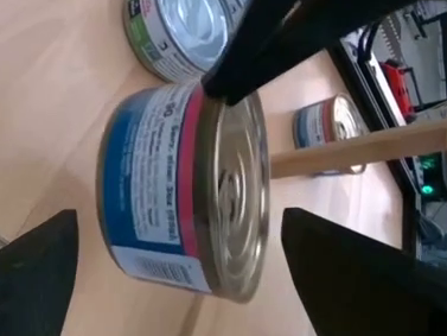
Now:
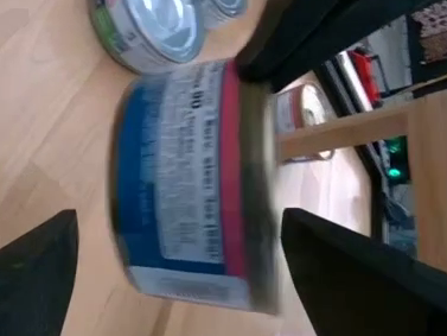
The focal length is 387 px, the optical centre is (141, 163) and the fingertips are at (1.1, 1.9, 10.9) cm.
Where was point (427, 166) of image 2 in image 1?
out of view
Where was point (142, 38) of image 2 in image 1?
[175, 48]
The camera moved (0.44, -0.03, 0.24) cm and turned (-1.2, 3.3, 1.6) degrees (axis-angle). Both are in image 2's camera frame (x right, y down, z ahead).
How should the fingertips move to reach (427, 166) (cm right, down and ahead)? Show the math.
Same point in image 1: out of view, so can't triangulate
Estimated depth ~ 19.8 cm
Right of the camera ~ 14.8 cm
Down from the camera ~ 0.2 cm
From the fingertips = (right, down, depth) - fingertips = (14.8, 0.2, 19.8) - (1.1, 1.9, 10.9) = (13.7, -1.7, 8.9) cm
Is that point where the fingertips would close? no
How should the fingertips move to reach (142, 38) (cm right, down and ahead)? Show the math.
Same point in image 1: (175, 48)
Lens distortion: small
Without the rotation = (175, 48) rotated by (1.2, -3.3, -1.6) degrees = (149, 39)
Parallax in x = 149 - 142 = 7 px, too small to triangulate
Estimated depth ~ 23.8 cm
Right of the camera = (x - centre x) * depth / focal length = (142 - 141) * 23.8 / 387 = 0.1 cm
Down from the camera = (y - centre y) * depth / focal length = (38 - 163) * 23.8 / 387 = -7.7 cm
From the fingertips = (right, down, depth) - fingertips = (0.1, -7.7, 23.8) - (1.1, 1.9, 10.9) = (-1.0, -9.6, 12.9) cm
Is that point where the fingertips would close? no
